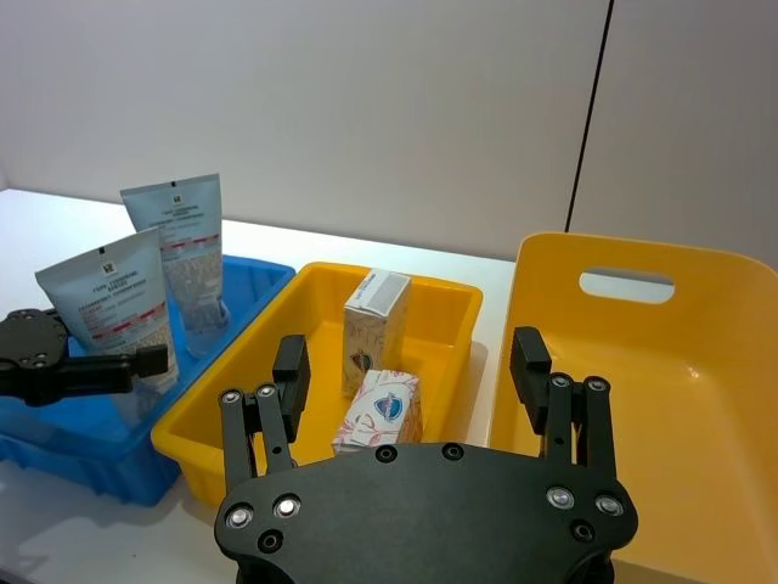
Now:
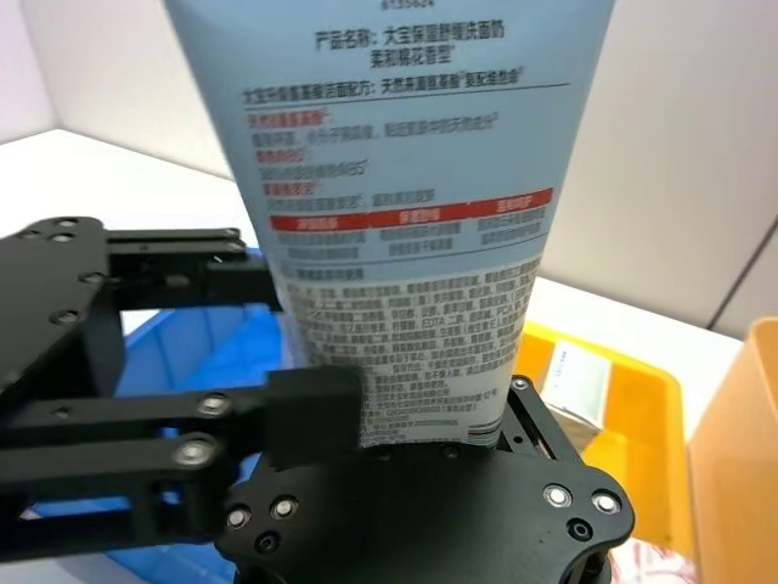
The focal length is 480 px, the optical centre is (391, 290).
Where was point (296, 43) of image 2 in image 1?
out of view
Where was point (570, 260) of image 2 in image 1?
[431, 228]
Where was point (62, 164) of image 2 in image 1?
[12, 216]
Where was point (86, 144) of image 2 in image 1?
[33, 198]
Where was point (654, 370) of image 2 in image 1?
[461, 286]
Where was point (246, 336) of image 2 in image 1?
hidden
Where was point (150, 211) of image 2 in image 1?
[88, 242]
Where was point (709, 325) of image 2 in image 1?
hidden
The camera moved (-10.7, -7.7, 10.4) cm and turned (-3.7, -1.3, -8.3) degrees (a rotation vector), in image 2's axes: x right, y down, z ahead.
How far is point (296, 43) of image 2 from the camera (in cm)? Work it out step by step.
In image 1: out of view, so can't triangulate
Depth ≈ 6.6 cm
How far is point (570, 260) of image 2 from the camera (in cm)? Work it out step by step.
In image 1: (431, 228)
Lens distortion: small
Corrected for the turn = (431, 228) rotated by (3.7, 1.3, 8.3) degrees = (453, 203)
Shift in x = 453 - 570 = -117 px
Pixels from centre = 453 - 391 = 62 px
Depth = (focal length · move right - pixels from centre · move ahead) / shift = (480 · (-10.7) - 62 · 10.4) / (-117) = (-5136 - 644.8) / (-117) = -5780.8 / (-117) = 49.4 cm
